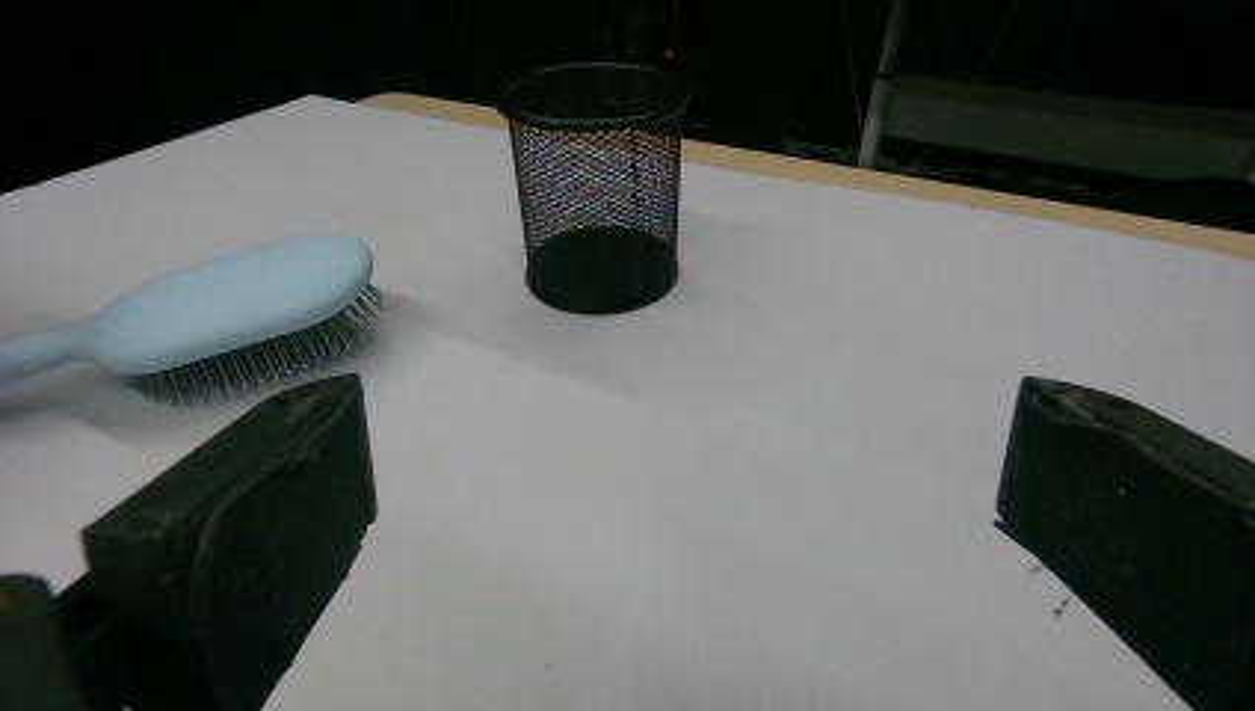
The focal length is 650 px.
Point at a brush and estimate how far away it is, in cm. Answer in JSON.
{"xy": [238, 321], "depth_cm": 26.9}
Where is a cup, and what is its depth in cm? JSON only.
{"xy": [599, 131], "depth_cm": 26.3}
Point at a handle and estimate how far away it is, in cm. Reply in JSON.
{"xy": [34, 354], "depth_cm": 25.6}
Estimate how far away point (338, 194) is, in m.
0.445
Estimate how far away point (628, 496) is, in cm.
23.2
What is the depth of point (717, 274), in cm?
35.1
